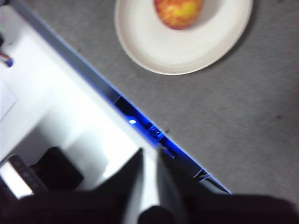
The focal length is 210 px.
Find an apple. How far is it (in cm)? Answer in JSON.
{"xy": [180, 10], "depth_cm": 27.9}
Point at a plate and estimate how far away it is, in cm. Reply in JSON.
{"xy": [187, 52], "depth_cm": 33.2}
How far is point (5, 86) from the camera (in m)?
0.428
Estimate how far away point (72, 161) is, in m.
0.388
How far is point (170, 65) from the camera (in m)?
0.336
